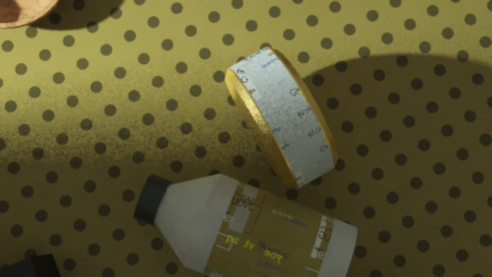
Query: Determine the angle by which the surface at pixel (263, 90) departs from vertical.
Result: approx. 69°
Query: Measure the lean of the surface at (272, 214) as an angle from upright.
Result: approx. 53°
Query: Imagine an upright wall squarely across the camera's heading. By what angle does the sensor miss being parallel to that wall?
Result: approx. 83°
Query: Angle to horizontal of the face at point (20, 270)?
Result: approx. 0°
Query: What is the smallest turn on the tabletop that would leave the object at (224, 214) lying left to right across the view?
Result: approx. 21°
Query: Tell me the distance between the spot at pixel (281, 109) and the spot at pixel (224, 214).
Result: approx. 7 cm
